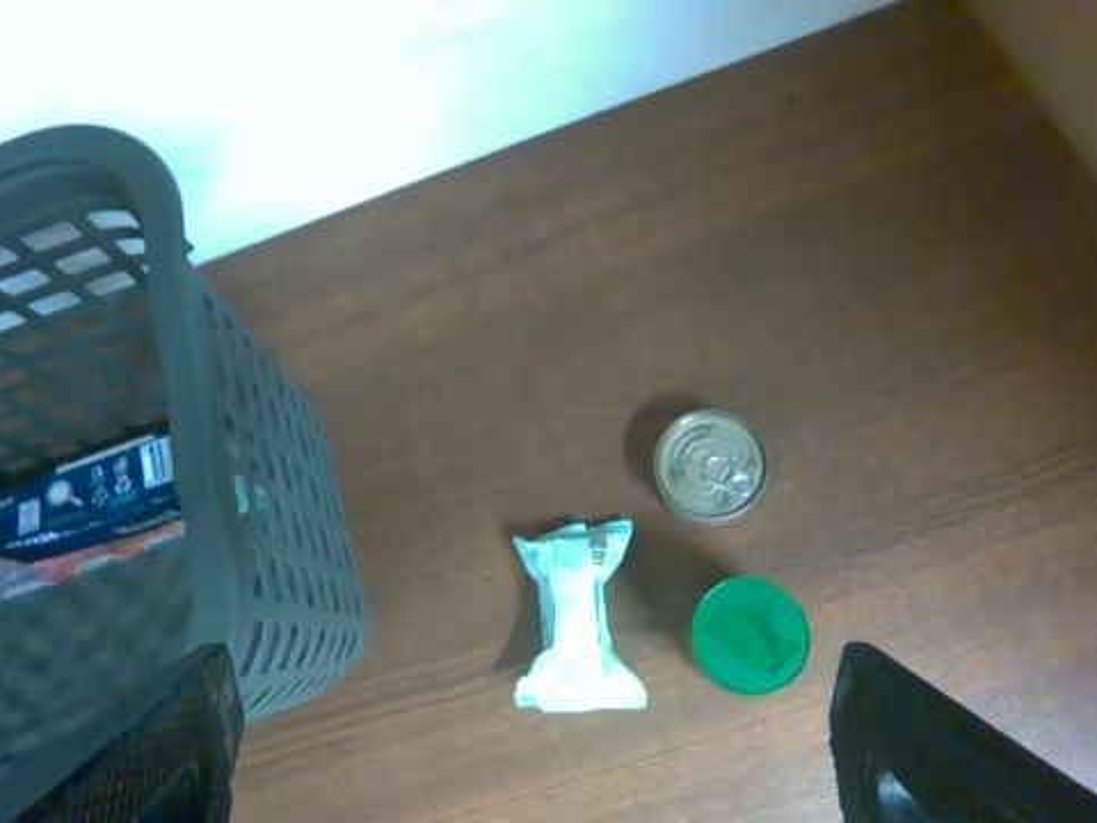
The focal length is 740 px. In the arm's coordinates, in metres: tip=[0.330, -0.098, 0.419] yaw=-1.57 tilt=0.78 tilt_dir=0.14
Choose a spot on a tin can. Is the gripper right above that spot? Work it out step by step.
Tin can: pixel (711, 469)
Going straight down, the gripper lands at: (625, 675)
Error right in the image ≈ 0.061 m
Error up in the image ≈ 0.132 m
Image right, in the arm's axes = (cos(yaw), sin(yaw)) = (cos(-1.57), sin(-1.57)) = (0.001, -1.000)
Image up, in the arm's axes = (-sin(yaw), cos(yaw)) = (1.000, 0.001)
Move = error right * image right + error up * image up = 0.061 * (0.001, -1.000) + 0.132 * (1.000, 0.001) = (0.132, -0.061) m
New position = tip + move = (0.330, -0.098) + (0.132, -0.061) = (0.462, -0.159) m
Length of the move = sqrt(0.132^2 + (-0.061)^2) = 0.145 m
Lined up (within 0.02 m)? 0.145 >= 0.02, so no
